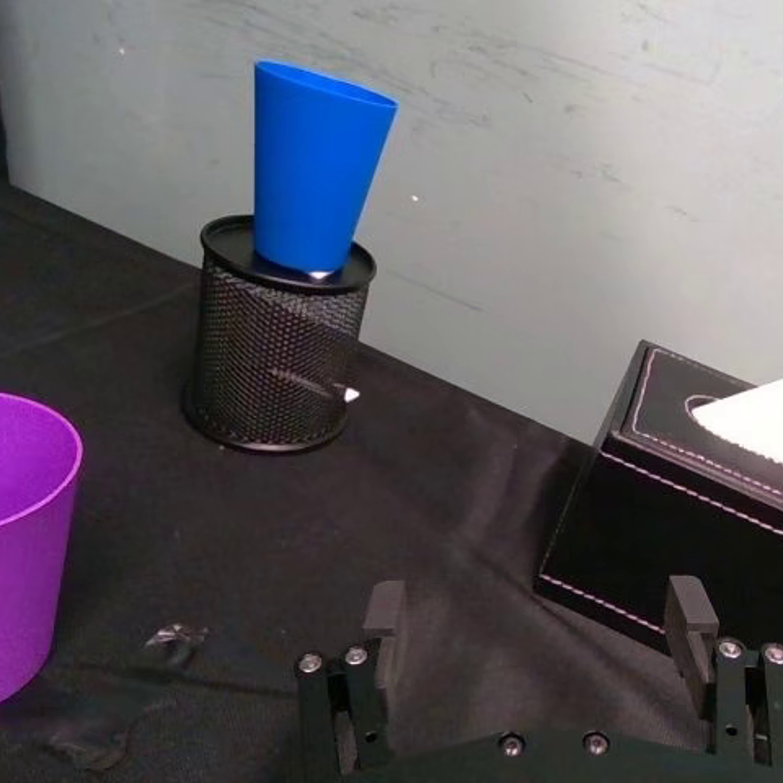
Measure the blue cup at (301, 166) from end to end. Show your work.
Real size ≈ 9.6 cm
Endpoints: (272, 262), (329, 76)
Size in pixels = √((329 - 272)² + (262 - 76)²) = 195 px
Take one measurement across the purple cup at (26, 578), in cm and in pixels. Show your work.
Real size ≈ 8.8 cm
Endpoints: (26, 400), (26, 684)
Size in pixels = 684 - 400 = 284 px
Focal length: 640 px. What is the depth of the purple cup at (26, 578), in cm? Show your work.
Depth = focal length × real size / size in pixels = 640 × 8.8 / 284 = 19.8 cm
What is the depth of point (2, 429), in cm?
19.7
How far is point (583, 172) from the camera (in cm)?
62.6
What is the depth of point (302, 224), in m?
0.290
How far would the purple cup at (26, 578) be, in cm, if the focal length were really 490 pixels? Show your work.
Depth = focal length × real size / size in pixels = 490 × 8.8 / 284 = 15.2 cm
